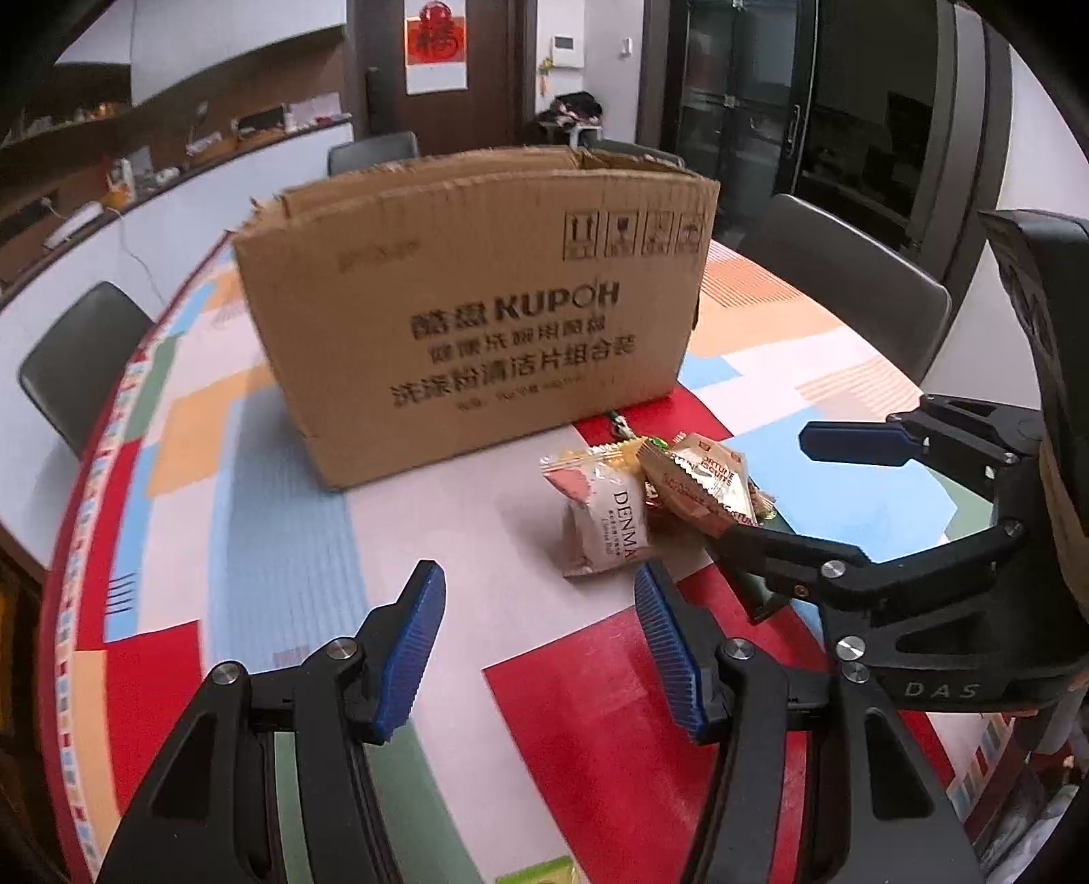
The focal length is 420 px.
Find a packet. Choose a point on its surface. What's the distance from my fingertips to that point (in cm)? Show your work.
Where the fingertips would meet: at (538, 571), depth ≈ 13.1 cm
Packet: at (603, 483), depth ≈ 17.3 cm
Forward = object depth - fingertip depth = 17.3 - 13.1 = 4.2 cm
Right of the fingertips ≈ 2.7 cm
Down from the fingertips ≈ -2.6 cm
Total distance = √(forward² + right² + down²) = √(4.2² + 2.7² + (-2.6)²) = 5.6 cm
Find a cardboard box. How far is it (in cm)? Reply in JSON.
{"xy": [436, 308], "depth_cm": 16.5}
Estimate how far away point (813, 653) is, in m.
0.160
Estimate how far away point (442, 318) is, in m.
0.169
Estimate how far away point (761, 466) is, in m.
0.240
